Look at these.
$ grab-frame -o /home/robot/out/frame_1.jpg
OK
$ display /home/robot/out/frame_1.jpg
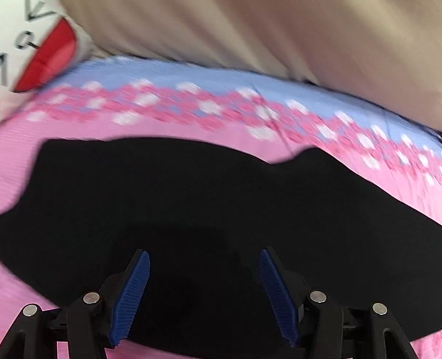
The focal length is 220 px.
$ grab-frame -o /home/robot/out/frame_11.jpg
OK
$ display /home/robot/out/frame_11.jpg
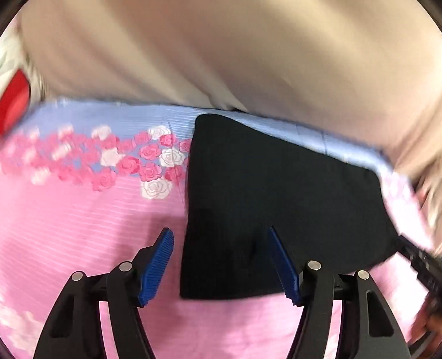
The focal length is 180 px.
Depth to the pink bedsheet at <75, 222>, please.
0.15 m
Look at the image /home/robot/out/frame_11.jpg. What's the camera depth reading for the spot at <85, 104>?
0.30 m
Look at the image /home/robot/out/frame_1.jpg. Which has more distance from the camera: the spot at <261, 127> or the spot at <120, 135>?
the spot at <261, 127>
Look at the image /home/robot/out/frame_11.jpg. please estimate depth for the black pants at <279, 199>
0.20 m
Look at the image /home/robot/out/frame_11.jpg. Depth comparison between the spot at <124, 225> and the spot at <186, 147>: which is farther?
the spot at <186, 147>
